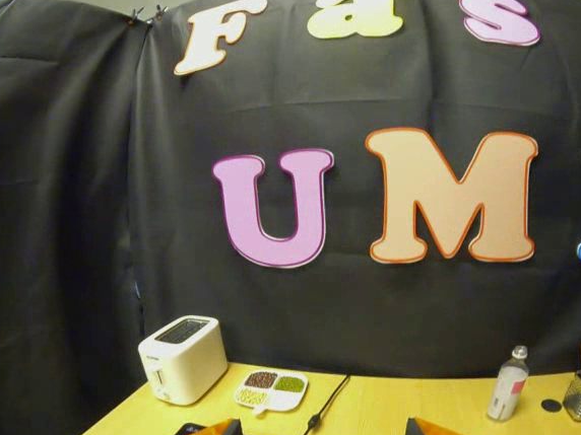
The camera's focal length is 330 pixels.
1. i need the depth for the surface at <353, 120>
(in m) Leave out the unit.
0.633
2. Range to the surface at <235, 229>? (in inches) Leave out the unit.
29.9
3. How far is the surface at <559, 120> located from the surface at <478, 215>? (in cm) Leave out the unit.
31.1
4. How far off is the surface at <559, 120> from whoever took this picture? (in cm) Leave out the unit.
46.9
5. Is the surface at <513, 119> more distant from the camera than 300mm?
yes
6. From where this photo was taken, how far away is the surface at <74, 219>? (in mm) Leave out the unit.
737
